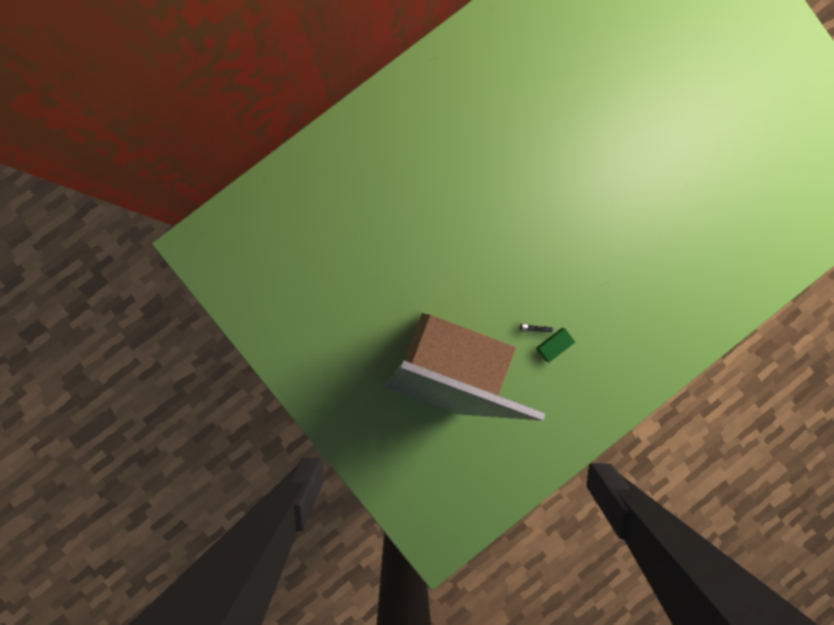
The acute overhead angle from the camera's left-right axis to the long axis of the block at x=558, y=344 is 37 degrees.
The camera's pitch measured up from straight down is 2 degrees.
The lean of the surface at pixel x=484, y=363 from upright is 90 degrees.
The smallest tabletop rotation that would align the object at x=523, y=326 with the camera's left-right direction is 5 degrees.
